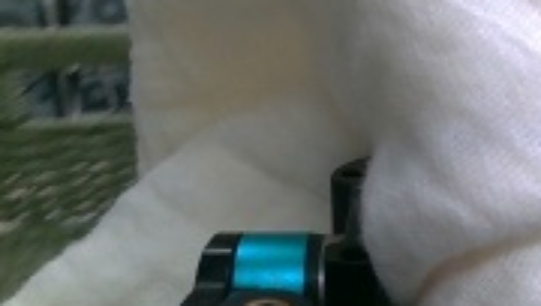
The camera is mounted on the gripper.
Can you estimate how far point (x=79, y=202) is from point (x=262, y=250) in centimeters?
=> About 30.1 cm
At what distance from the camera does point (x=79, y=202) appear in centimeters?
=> About 37.3 cm
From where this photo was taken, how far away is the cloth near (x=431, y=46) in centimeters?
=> About 8.0 cm
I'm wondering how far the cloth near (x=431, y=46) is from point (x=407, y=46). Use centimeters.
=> About 0.3 cm
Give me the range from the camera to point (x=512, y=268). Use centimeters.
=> About 7.3 cm
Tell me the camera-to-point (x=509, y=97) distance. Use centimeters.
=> About 7.6 cm
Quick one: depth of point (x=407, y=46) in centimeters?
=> About 8.1 cm
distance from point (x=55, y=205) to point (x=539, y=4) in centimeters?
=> About 32.9 cm
